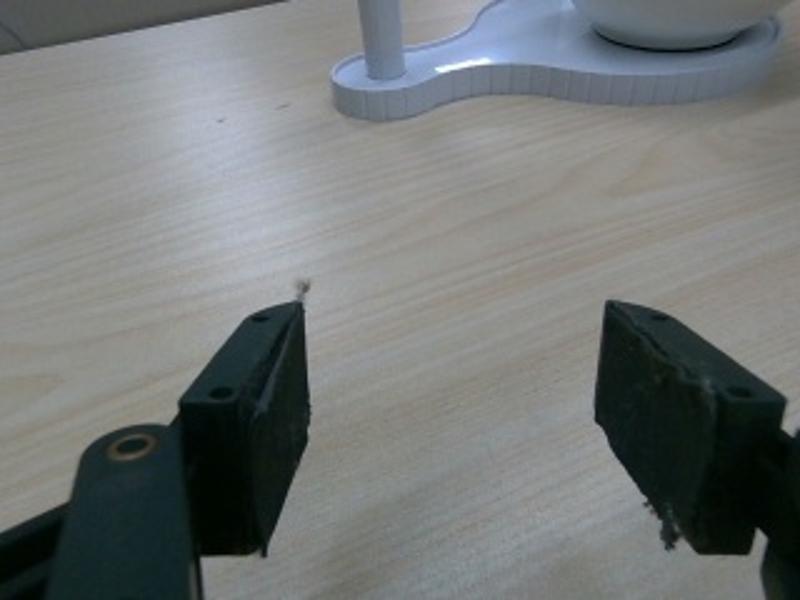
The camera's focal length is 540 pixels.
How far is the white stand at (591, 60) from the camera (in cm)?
27.6
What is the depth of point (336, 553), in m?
0.119
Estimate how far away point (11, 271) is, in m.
0.199
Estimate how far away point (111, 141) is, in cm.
27.3
